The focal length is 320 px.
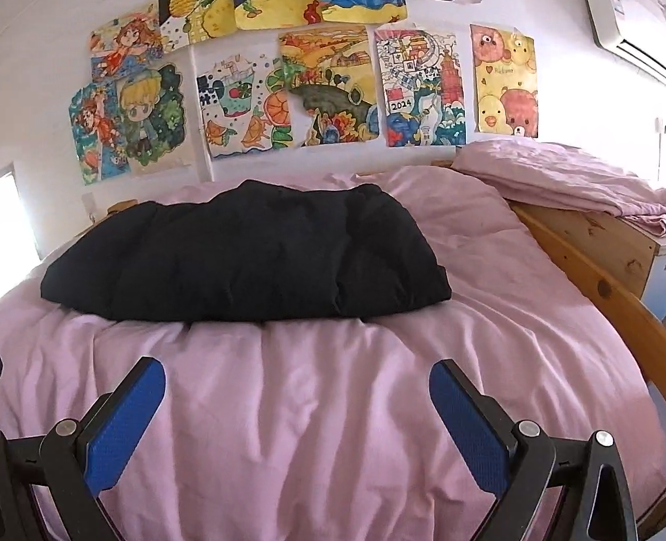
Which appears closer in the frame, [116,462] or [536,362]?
[116,462]

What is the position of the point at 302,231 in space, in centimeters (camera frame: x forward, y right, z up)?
(33.1, -3.3, 4.1)

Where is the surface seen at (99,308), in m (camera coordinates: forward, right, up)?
(0.293, -0.271, -0.046)

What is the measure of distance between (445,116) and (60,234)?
1.560 metres

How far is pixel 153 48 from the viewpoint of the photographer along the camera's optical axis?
68.5 centimetres

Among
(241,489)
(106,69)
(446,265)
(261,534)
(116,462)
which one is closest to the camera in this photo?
(116,462)

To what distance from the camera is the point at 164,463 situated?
16.2 centimetres

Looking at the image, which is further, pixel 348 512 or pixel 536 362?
pixel 536 362

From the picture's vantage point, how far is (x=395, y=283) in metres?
0.301

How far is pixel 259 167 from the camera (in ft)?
2.974

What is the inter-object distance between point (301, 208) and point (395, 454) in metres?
0.283

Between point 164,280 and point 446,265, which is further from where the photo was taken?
point 446,265

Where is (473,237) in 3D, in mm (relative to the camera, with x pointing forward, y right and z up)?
(476, 231, 52)

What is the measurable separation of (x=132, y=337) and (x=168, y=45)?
90.9 centimetres

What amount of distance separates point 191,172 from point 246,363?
848mm

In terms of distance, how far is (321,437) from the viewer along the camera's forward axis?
7.35 inches

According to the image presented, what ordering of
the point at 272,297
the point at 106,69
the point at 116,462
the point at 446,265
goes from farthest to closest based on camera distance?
1. the point at 106,69
2. the point at 446,265
3. the point at 272,297
4. the point at 116,462

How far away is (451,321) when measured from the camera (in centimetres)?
27.4

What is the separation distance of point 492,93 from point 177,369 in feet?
3.523

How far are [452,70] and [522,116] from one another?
0.949ft

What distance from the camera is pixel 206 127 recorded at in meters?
0.828

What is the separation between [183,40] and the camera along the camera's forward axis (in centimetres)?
67.5

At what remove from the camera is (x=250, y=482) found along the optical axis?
0.519ft
